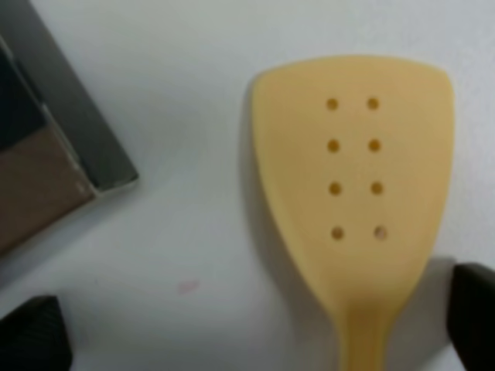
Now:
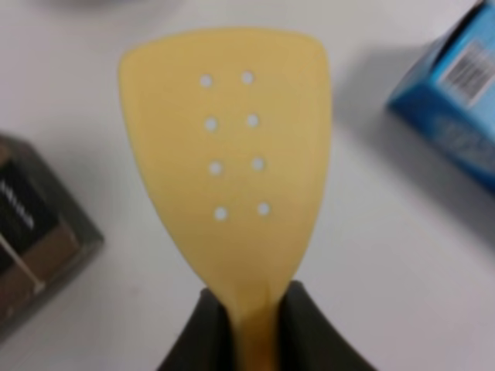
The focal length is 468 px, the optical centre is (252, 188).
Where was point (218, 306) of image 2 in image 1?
on the gripper
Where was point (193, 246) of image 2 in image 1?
moved
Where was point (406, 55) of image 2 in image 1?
out of view
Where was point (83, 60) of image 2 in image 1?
out of view
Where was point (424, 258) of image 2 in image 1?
out of view
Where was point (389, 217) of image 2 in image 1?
out of view
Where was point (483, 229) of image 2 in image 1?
out of view
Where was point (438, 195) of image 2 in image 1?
out of view
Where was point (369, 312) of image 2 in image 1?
out of view
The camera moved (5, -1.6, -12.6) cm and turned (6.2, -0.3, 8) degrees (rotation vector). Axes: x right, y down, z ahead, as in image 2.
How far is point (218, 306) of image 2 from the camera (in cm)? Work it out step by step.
Match in image 1: it moves with the camera, so can't triangulate
Estimated depth ~ 9.9 cm
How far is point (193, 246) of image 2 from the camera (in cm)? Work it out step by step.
Match in image 1: it moved, so can't triangulate
Estimated depth ~ 9.9 cm
